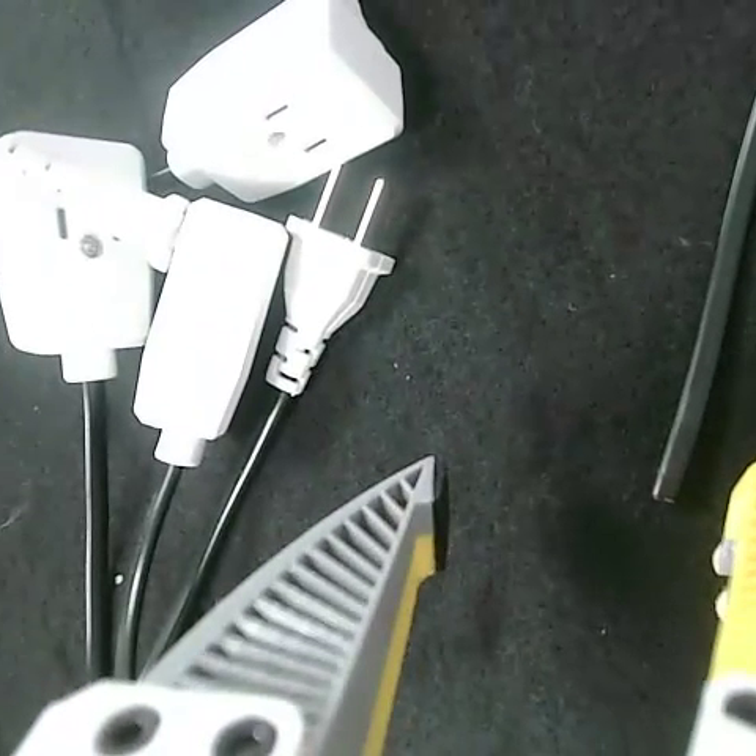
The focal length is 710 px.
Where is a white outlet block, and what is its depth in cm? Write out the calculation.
Location: (282, 98)
Opposite edges: (166, 157), (382, 47)
Size in pixels = √((382 - 166)² + (157 - 47)²) = 242 px
Actual size ≈ 5.7 cm
Depth = focal length · actual size / size in pixels = 710 · 5.7 / 242 = 16.7 cm
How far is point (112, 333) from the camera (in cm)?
16.8
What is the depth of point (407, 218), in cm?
16.9
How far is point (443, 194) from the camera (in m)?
0.17
